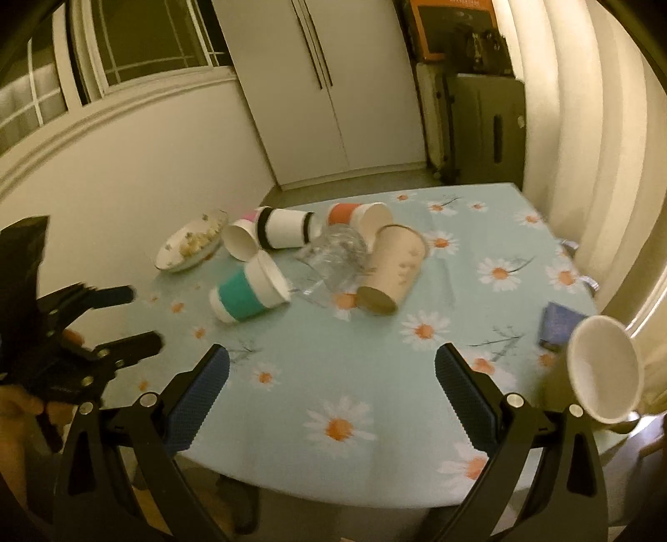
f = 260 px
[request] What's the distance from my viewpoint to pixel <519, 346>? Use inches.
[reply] 8.0 inches
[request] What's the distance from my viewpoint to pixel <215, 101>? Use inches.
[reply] 40.4 inches
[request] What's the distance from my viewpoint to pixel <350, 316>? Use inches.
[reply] 11.6 inches
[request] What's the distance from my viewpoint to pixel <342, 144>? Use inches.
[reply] 56.8 inches
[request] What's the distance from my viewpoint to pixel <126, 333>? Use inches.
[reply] 15.3 inches
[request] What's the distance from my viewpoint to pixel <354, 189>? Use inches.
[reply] 57.7 inches
